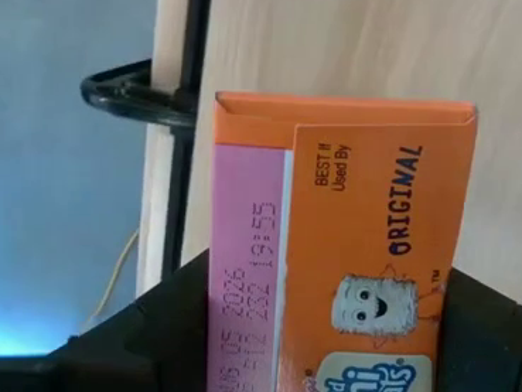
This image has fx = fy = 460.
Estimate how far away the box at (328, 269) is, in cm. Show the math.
Actual size ~ 3.8 cm
Edges: (211, 265), (446, 275)
Apparent size = sqrt((446 - 211)**2 + (275 - 265)**2) = 235 px
Depth = focal length * actual size / apparent size = 460 * 3.8 / 235 = 7.4 cm
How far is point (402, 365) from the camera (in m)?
0.076
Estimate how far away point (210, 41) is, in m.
0.198
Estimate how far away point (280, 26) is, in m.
0.187
